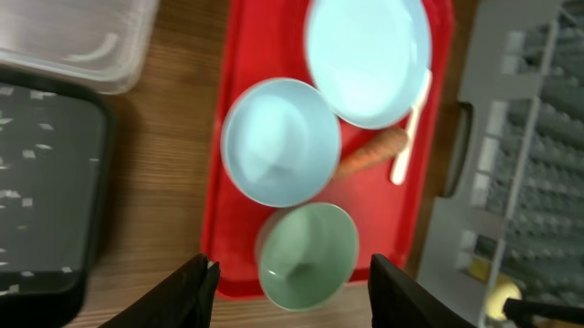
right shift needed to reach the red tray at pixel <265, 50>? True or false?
false
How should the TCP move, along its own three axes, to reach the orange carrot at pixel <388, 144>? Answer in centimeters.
11.5 centimeters right; 6.2 centimeters down; 26.1 centimeters forward
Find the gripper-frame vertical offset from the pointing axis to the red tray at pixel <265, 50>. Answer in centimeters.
4.5 centimeters up
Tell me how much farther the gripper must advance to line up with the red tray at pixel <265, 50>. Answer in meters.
approximately 0.251 meters
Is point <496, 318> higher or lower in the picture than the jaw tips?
lower
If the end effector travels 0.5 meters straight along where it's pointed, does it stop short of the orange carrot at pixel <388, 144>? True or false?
false
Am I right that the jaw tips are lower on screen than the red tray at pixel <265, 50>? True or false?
true
